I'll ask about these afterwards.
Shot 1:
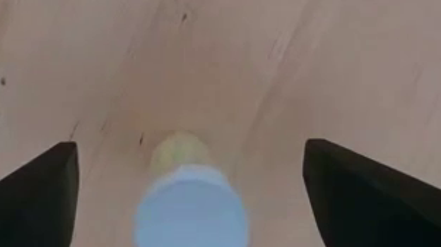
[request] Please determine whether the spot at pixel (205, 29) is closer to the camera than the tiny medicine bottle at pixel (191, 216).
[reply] no
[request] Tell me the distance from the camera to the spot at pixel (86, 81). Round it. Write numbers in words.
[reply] sixteen centimetres
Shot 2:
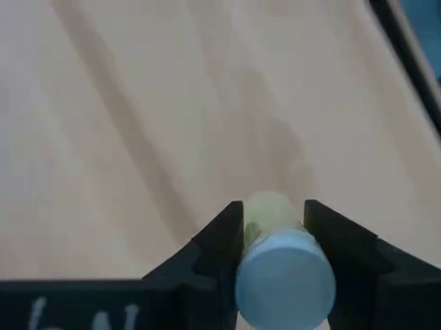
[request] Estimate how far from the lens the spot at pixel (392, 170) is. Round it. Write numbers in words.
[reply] twenty-one centimetres
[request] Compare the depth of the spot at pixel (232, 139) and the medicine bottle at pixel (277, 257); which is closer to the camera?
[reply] the medicine bottle at pixel (277, 257)
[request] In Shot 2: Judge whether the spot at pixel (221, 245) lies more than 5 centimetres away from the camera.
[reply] yes
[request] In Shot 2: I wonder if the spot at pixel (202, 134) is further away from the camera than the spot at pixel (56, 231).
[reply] no
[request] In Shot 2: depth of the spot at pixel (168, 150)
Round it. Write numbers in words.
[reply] twenty-four centimetres
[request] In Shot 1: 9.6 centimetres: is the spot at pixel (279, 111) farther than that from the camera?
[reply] yes
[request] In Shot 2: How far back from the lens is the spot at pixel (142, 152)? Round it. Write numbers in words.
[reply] twenty-nine centimetres
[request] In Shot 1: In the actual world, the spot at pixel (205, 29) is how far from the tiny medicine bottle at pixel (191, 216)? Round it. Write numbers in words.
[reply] eight centimetres
